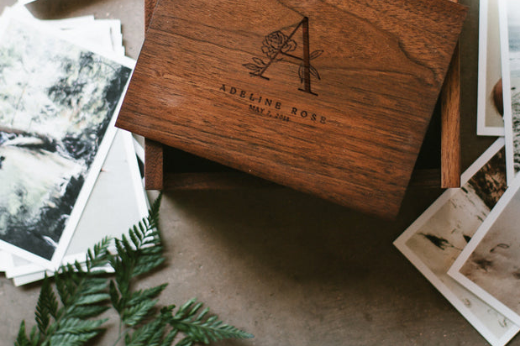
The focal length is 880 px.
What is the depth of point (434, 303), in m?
0.614
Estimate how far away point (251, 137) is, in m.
0.522
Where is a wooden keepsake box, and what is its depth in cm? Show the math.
Location: (291, 65)
Edges: (149, 23), (432, 111)
Apparent size = sqrt((432 - 149)**2 + (111 - 23)**2) = 296 px
Physical size ~ 17.4 cm
Distance from the camera = focal length * physical size / apparent size = 880 * 17.4 / 296 = 51.7 cm
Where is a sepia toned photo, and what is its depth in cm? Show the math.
Location: (454, 238)
Edges: (460, 313), (467, 169)
Apparent size = sqrt((467 - 460)**2 + (313 - 169)**2) = 144 px
Physical size ~ 10.0 cm
Distance from the camera = focal length * physical size / apparent size = 880 * 10.0 / 144 = 61.1 cm
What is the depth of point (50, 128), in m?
0.617
